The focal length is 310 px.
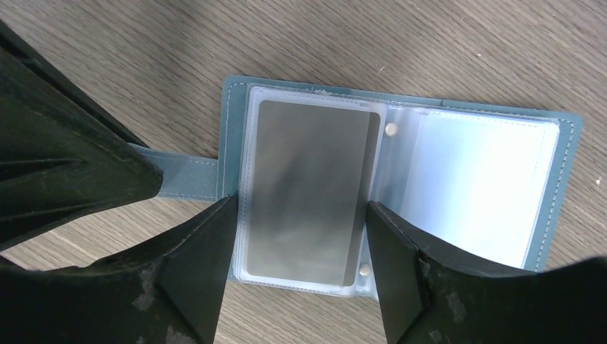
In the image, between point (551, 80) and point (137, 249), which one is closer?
point (137, 249)

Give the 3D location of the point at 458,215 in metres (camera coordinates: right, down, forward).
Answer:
(0.073, 0.020, 0.146)

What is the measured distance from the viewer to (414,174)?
0.143 m

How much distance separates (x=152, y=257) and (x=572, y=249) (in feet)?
0.642

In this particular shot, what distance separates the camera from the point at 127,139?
0.383 feet

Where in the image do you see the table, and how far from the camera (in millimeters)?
(429, 44), 141 millimeters

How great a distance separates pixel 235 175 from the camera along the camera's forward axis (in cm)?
14.8

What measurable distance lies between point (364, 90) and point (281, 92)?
39mm

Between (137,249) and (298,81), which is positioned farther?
(298,81)

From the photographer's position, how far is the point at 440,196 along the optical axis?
145 millimetres

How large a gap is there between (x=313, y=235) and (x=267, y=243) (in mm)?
23

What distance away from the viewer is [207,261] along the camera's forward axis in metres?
0.103

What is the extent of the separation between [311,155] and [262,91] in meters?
0.036

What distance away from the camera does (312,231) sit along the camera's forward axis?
0.483 ft

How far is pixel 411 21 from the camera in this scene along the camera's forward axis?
13.9 cm

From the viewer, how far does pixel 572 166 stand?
0.150 meters

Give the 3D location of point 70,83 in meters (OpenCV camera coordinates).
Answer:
(-0.074, -0.028, 0.097)

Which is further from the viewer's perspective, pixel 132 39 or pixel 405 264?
pixel 132 39
